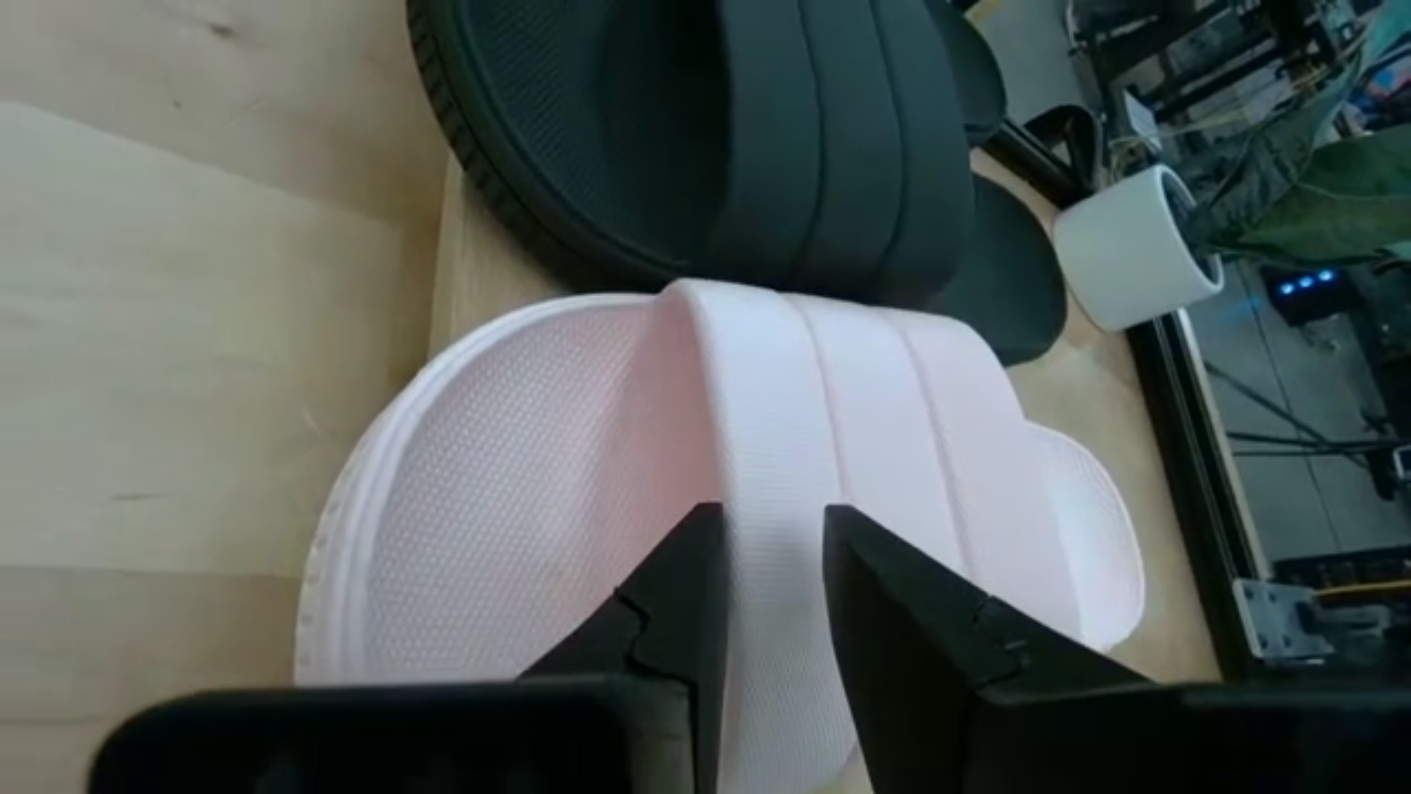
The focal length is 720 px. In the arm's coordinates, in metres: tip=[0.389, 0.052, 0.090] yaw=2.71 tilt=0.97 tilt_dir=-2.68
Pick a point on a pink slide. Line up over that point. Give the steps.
Pink slide: pixel (614, 409)
Going straight down, the gripper lands at: (764, 531)
Error right in the picture ~ -0.010 m
Error up in the picture ~ 0.025 m
Picture right, in the arm's axes = (cos(yaw), sin(yaw)) = (cos(2.71), sin(2.71)) = (-0.908, 0.418)
Picture up, in the arm's axes = (-sin(yaw), cos(yaw)) = (-0.418, -0.908)
Move = error right * picture right + error up * picture up = -0.010 * (-0.908, 0.418) + 0.025 * (-0.418, -0.908) = (-0.001, -0.027) m
Target = tip + move = (0.389, 0.052) + (-0.001, -0.027) = (0.388, 0.025) m
Distance to move = sqrt((-0.001)**2 + (-0.027)**2) = 0.027 m
Lined up before the move (within 0.02 m)? 0.027 >= 0.02, so no
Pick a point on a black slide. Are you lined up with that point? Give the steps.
Black slide: pixel (702, 140)
Going straight down, the gripper lands at: (764, 531)
Error right in the picture ~ -0.003 m
Error up in the picture ~ 0.081 m
Picture right, in the arm's axes = (cos(yaw), sin(yaw)) = (cos(2.71), sin(2.71)) = (-0.908, 0.418)
Picture up, in the arm's axes = (-sin(yaw), cos(yaw)) = (-0.418, -0.908)
Move = error right * picture right + error up * picture up = -0.003 * (-0.908, 0.418) + 0.081 * (-0.418, -0.908) = (-0.031, -0.075) m
Target = tip + move = (0.389, 0.052) + (-0.031, -0.075) = (0.358, -0.023) m
Distance to move = sqrt((-0.031)**2 + (-0.075)**2) = 0.081 m
Lined up (within 0.02 m)? 0.081 >= 0.02, so no
